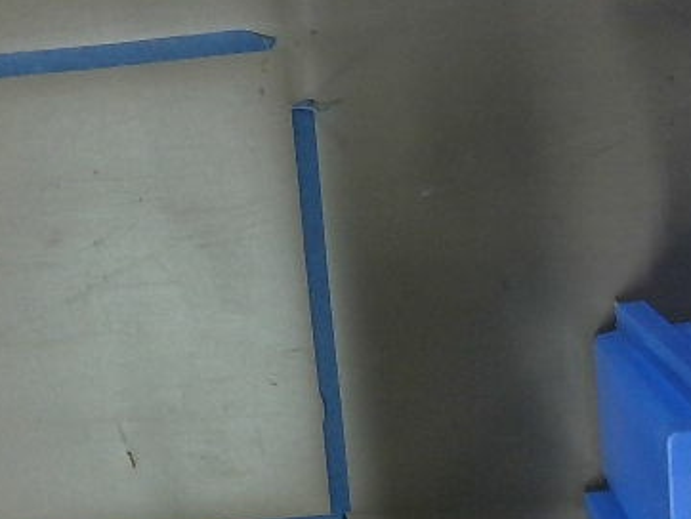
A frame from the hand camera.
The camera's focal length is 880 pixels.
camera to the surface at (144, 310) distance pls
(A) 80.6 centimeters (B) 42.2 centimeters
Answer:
B
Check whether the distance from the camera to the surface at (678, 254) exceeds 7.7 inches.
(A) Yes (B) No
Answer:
A
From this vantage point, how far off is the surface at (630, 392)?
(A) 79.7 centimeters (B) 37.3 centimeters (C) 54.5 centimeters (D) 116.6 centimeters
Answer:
B
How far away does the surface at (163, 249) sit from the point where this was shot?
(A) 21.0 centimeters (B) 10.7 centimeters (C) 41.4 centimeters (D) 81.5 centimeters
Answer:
C
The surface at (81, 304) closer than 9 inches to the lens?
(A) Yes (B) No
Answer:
B
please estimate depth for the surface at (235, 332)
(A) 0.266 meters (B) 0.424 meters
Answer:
B
